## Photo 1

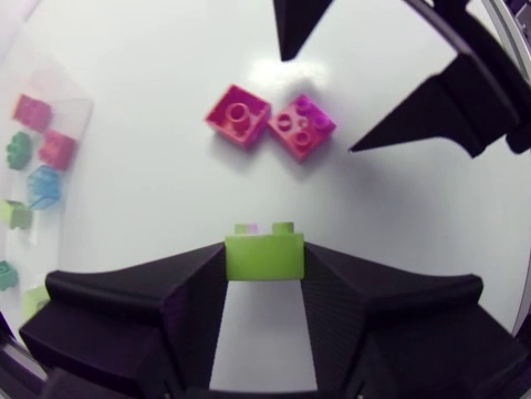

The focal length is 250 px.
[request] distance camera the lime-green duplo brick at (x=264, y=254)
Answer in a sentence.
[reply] The lime-green duplo brick at (x=264, y=254) appears at a camera distance of 3.8 in.
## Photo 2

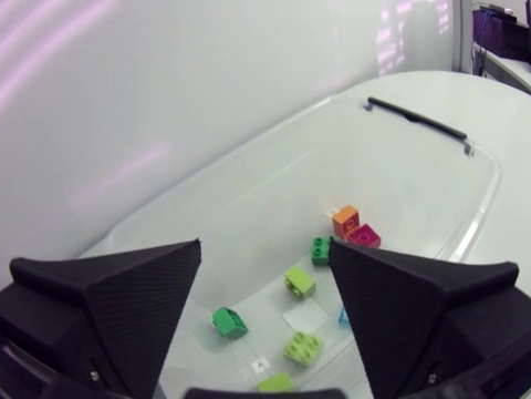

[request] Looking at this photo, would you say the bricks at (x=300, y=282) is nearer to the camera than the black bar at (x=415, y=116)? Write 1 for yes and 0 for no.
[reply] 0
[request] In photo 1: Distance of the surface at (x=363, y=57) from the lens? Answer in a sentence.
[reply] Measured from the camera, the surface at (x=363, y=57) is 6.8 in away.
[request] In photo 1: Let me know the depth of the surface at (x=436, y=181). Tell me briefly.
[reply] The scene depth at the surface at (x=436, y=181) is 6.2 in.
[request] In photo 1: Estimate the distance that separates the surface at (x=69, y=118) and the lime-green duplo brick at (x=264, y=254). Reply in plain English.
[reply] Straight-line distance, the surface at (x=69, y=118) to the lime-green duplo brick at (x=264, y=254): 9.2 in.
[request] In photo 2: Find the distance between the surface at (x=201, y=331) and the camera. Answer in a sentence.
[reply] The z-distance from the camera to the surface at (x=201, y=331) is 11.1 in.
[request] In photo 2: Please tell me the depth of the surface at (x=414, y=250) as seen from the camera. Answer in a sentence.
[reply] The camera sees the surface at (x=414, y=250) at a depth of 11.3 in.
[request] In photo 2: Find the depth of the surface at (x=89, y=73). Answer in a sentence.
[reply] The surface at (x=89, y=73) has a depth from the camera of 11.8 in.
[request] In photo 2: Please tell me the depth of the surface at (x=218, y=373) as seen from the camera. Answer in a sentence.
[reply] Measured from the camera, the surface at (x=218, y=373) is 9.5 in away.
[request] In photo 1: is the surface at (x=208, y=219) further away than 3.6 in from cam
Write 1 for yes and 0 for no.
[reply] 1
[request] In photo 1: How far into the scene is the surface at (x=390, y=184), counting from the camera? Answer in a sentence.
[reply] The surface at (x=390, y=184) has a depth from the camera of 6.3 in.
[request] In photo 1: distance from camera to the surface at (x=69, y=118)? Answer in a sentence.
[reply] The surface at (x=69, y=118) lies at roughly 7.2 in from the camera.
